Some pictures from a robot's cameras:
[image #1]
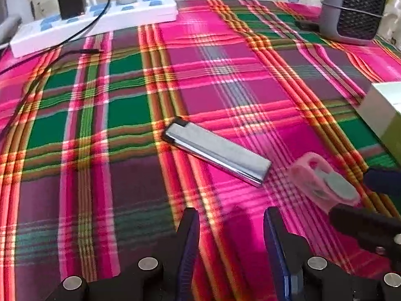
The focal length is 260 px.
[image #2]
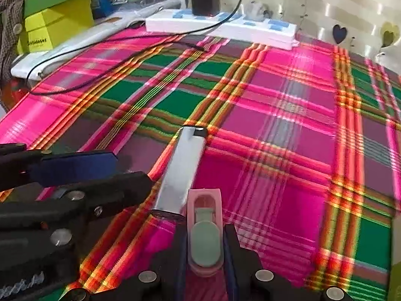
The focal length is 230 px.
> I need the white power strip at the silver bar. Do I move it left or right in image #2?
left
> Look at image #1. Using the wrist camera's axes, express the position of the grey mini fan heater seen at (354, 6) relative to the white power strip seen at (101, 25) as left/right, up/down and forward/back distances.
right by 36.4cm, then up by 4.2cm, then forward by 1.6cm
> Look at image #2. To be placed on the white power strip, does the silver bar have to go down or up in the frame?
up
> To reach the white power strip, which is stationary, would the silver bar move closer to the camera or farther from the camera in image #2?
farther
